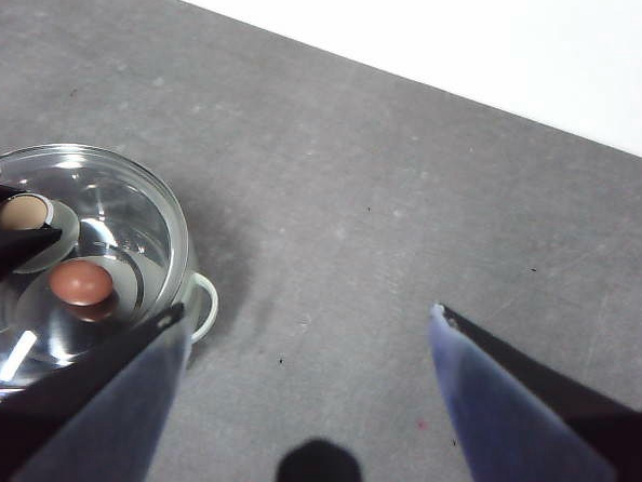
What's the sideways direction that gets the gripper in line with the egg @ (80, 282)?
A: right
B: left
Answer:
B
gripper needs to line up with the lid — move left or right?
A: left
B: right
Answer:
A
